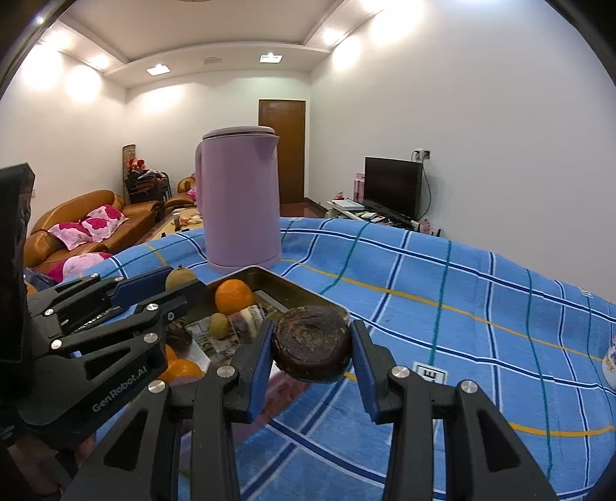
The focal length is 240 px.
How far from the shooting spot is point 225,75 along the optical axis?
3069 mm

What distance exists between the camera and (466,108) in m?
1.070

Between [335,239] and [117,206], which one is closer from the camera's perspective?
[335,239]

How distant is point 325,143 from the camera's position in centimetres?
335.9

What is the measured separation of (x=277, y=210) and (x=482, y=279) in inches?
13.86

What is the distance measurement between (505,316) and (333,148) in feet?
10.905

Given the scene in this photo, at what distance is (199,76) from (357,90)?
2.994 metres

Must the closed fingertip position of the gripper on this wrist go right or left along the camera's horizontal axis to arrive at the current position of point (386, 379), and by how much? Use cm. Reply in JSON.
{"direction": "right", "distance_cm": 2.5}

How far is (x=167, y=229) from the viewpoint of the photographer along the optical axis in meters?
1.661

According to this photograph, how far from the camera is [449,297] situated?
295 mm

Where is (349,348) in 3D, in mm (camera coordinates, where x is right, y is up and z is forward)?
(18, -39, 105)

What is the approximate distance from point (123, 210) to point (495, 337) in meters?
3.875

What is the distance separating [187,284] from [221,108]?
178.37 inches

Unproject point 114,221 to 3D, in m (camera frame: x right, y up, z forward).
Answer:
(-2.224, 0.501, 1.962)

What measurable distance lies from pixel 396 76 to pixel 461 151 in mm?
1080

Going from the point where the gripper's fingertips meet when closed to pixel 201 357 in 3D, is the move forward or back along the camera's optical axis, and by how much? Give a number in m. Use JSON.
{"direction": "forward", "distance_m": 0.078}

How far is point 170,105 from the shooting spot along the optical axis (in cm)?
297.0

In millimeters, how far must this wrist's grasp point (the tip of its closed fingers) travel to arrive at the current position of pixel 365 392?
58

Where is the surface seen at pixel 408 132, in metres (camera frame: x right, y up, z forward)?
(0.840, 1.139, 1.681)

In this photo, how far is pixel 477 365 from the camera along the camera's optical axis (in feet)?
0.623

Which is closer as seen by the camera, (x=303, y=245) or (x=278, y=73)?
(x=303, y=245)

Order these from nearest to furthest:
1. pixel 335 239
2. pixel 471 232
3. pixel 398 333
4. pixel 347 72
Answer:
pixel 398 333, pixel 335 239, pixel 471 232, pixel 347 72

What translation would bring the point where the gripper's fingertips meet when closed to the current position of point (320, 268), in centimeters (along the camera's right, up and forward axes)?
(1.4, 3.1, 26.0)

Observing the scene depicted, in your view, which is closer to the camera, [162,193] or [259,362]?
[259,362]

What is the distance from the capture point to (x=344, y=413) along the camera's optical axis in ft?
0.536

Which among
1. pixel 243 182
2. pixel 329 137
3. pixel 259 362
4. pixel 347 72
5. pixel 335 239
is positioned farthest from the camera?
pixel 329 137

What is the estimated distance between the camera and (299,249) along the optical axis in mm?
441
